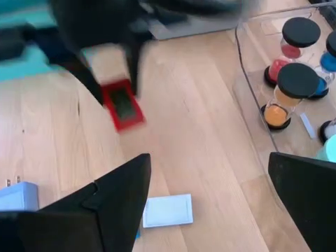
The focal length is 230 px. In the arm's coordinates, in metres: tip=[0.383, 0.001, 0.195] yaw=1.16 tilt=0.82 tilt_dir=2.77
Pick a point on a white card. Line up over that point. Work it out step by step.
White card: pixel (168, 209)
Where the gripper would land: (207, 210)
Error right in the image ~ -0.048 m
Error up in the image ~ -0.001 m
Image right, in the arm's axes = (cos(yaw), sin(yaw)) = (cos(1.16), sin(1.16)) = (0.399, 0.917)
Image up, in the arm's axes = (-sin(yaw), cos(yaw)) = (-0.917, 0.399)
Move = error right * image right + error up * image up = -0.048 * (0.399, 0.917) + (-0.001) * (-0.917, 0.399) = (-0.018, -0.044) m
Target = tip + move = (0.383, 0.001) + (-0.018, -0.044) = (0.365, -0.043) m
Distance to move = sqrt((-0.018)**2 + (-0.044)**2) = 0.048 m
Lined up before the move (within 0.02 m)? 0.048 >= 0.02, so no
